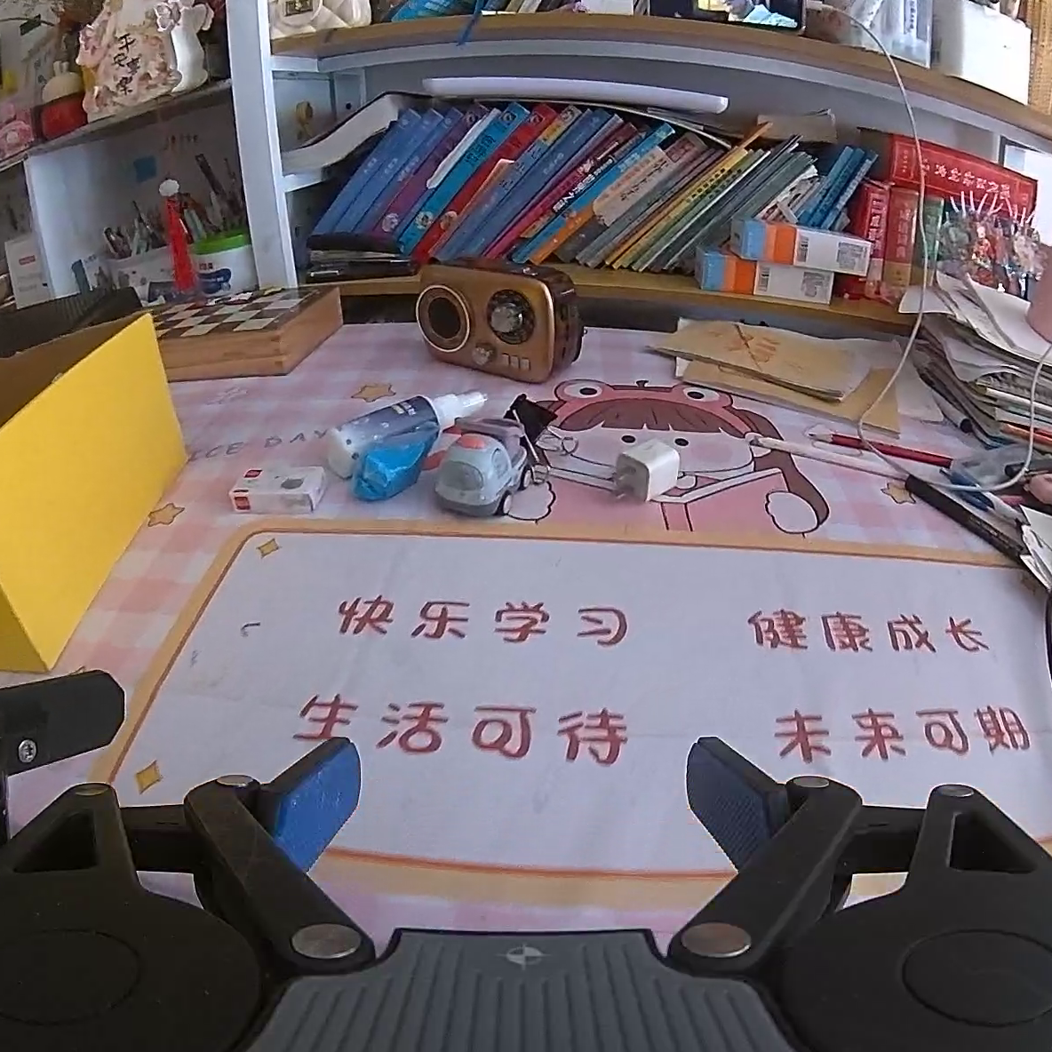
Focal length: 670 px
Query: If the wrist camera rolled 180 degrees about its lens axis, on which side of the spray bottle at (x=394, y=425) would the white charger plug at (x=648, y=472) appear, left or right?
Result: left
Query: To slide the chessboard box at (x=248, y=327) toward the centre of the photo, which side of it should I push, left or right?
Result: left
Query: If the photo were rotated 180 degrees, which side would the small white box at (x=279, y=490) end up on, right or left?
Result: right
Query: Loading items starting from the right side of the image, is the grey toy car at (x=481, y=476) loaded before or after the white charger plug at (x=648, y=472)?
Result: after
